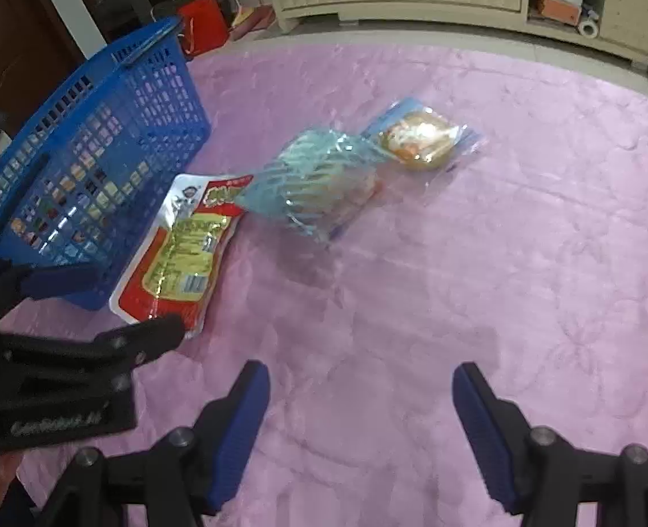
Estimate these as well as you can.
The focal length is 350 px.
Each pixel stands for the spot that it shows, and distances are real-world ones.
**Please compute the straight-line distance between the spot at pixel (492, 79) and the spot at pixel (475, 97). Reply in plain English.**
Around 0.041 m.

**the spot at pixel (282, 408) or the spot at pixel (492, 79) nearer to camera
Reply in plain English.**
The spot at pixel (282, 408) is nearer.

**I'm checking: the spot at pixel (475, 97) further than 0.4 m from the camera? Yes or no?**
No.

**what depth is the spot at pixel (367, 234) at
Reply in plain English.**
Somewhere near 0.216 m.

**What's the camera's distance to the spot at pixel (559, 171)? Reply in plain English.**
The depth is 0.204 m.

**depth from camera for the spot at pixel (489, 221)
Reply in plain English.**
Looks like 0.199 m.

